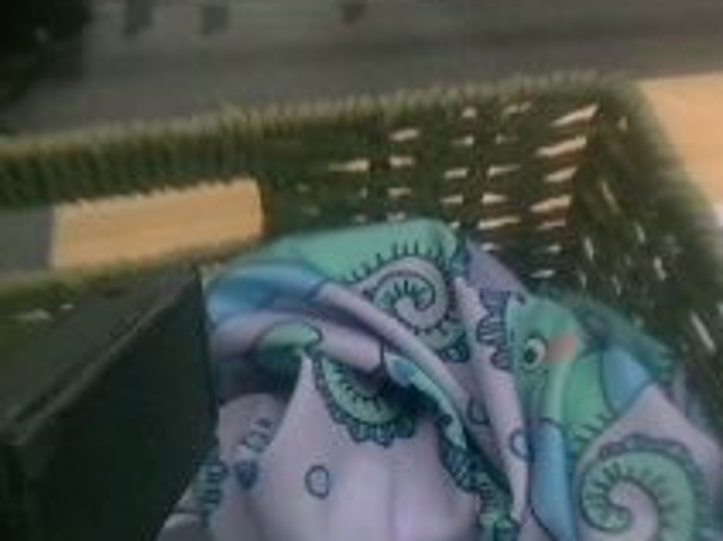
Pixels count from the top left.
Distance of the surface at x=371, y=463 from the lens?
157 millimetres
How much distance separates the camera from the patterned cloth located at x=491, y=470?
152 millimetres
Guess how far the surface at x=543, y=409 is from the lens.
144 millimetres
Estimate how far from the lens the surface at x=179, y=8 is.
1520 millimetres
